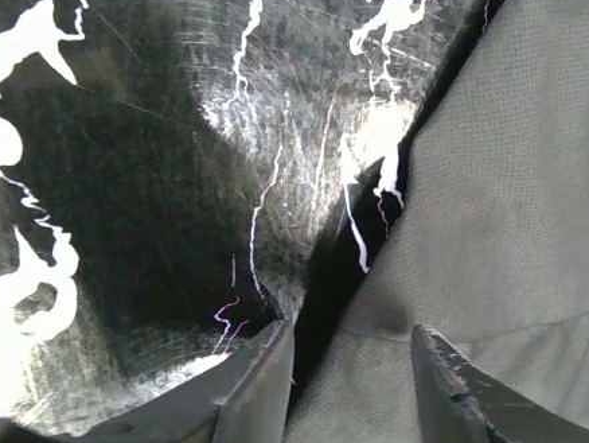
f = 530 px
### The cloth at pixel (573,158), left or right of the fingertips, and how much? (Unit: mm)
From here, 78 millimeters to the right.

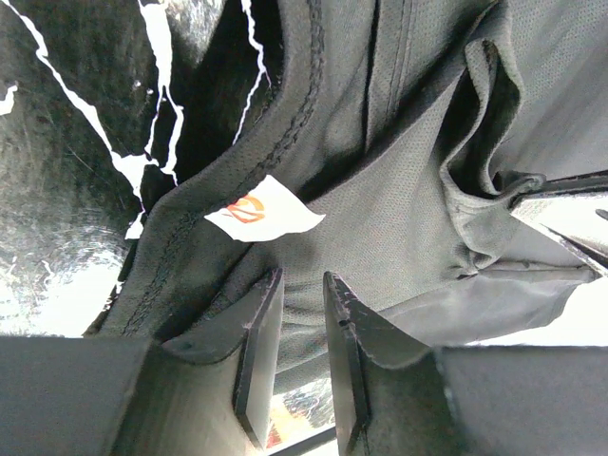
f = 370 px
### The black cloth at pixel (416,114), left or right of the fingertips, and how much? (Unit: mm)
From here, 38 millimeters to the right.

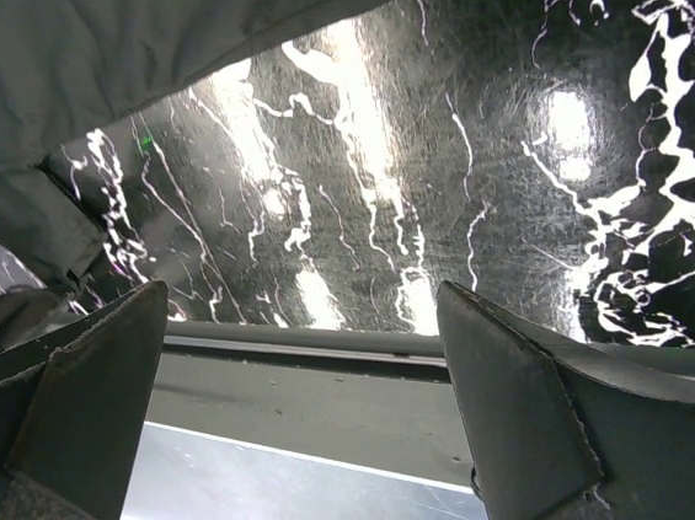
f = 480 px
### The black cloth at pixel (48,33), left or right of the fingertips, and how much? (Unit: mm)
From here, 147 millimeters to the left.

